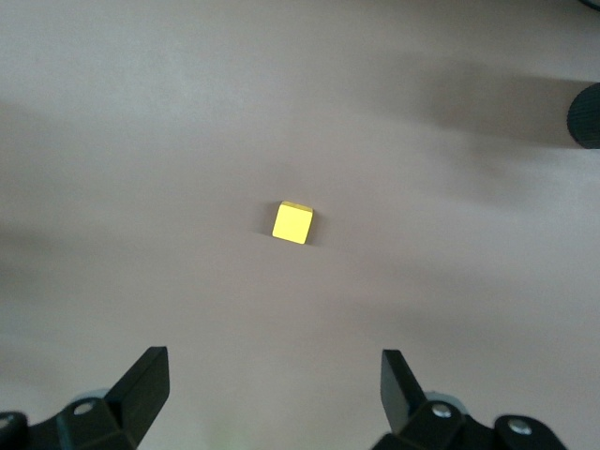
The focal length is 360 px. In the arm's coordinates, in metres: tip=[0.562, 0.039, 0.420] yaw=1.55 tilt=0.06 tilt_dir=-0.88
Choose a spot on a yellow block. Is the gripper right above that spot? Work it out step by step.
Yellow block: at (292, 222)
Spot straight below the gripper: (304, 227)
Error right in the picture ≈ -0.016 m
Error up in the picture ≈ 0.007 m
Picture right, in the arm's axes = (cos(yaw), sin(yaw)) = (cos(1.55), sin(1.55)) = (0.021, 1.000)
Picture up, in the arm's axes = (-sin(yaw), cos(yaw)) = (-1.000, 0.021)
Move = error right * picture right + error up * picture up = -0.016 * (0.021, 1.000) + 0.007 * (-1.000, 0.021) = (-0.007, -0.016) m
Target = tip + move = (0.562, 0.039) + (-0.007, -0.016) = (0.555, 0.023) m
Length of the move = sqrt((-0.007)^2 + (-0.016)^2) = 0.017 m
Lined up (within 0.02 m)? 0.017 < 0.02, so yes
